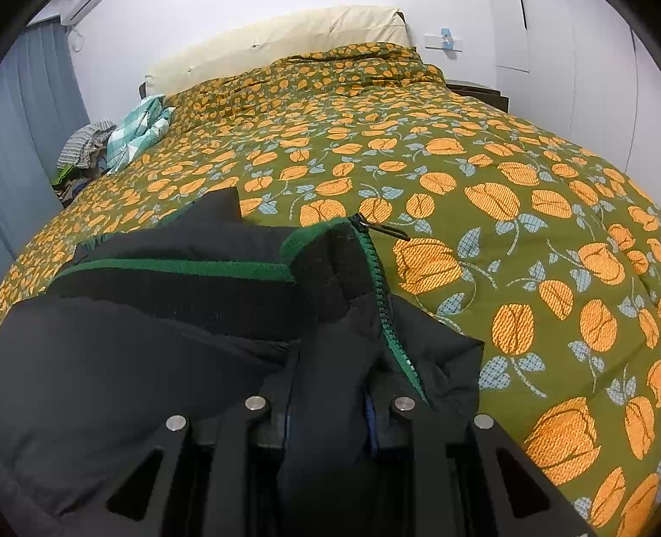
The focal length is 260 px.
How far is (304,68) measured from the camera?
999mm

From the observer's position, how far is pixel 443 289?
0.15 m

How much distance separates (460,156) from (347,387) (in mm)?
288

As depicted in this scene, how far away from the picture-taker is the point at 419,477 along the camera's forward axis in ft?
0.14

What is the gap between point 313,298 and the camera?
0.12 metres

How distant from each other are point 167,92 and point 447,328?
191.5cm

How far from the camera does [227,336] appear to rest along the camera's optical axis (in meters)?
0.13

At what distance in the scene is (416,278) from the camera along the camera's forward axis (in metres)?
0.17

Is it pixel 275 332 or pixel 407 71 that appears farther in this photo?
pixel 407 71

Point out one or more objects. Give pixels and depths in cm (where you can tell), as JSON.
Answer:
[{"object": "cream pillow", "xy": [289, 35]}, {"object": "teal checked cloth", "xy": [140, 125], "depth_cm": 99.2}, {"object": "jacket", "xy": [140, 330], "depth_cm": 11.8}]

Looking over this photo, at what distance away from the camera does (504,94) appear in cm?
118.6

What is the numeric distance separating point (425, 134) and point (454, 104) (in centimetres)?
30.4

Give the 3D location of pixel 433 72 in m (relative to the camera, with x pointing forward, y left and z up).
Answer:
(0.819, -0.432, 0.835)

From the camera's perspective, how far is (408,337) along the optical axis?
0.12 m

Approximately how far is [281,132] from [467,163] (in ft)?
1.27

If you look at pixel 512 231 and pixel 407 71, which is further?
pixel 407 71

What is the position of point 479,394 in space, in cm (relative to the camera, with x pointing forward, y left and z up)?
(10.0, -7.1, -5.9)
